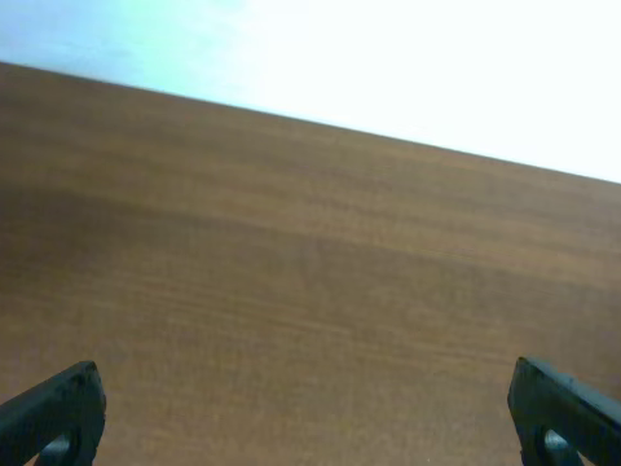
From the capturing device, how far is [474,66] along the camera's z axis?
394 millimetres

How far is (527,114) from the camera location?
42.9 centimetres

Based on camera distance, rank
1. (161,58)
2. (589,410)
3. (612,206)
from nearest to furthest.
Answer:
(589,410) < (161,58) < (612,206)

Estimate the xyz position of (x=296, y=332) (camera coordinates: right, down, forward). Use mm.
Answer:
(-11, 79, 336)

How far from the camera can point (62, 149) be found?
40.4cm

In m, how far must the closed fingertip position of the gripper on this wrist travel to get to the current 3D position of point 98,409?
0.047

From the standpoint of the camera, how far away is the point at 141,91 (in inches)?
18.25

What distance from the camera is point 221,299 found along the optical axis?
342 millimetres

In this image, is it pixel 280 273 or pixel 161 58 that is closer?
pixel 280 273

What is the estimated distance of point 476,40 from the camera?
1.225 feet

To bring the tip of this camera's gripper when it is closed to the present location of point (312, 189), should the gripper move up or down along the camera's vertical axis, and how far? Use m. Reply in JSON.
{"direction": "up", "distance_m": 0.077}

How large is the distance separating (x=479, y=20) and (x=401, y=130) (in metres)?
0.137

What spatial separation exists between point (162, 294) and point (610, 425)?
319 millimetres

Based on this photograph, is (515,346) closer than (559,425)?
No

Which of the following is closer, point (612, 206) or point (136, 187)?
point (136, 187)

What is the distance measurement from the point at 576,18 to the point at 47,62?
0.518 metres

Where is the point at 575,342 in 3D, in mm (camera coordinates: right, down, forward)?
(232, 96, 365)

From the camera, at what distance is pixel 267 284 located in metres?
0.355

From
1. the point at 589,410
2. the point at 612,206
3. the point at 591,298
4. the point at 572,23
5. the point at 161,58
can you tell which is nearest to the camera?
the point at 589,410

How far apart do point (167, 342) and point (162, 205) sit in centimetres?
13.1

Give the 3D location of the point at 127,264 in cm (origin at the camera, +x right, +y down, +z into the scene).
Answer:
(-15.2, 2.6, 34.7)

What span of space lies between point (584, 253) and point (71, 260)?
48.1cm

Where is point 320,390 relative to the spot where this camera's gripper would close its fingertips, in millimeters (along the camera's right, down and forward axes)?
(8, 84, 218)

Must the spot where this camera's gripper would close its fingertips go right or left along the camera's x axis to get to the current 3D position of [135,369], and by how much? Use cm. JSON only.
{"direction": "left", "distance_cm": 12.6}

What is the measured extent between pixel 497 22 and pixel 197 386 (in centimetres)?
38.2

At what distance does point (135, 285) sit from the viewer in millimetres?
338

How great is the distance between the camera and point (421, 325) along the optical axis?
0.354 meters
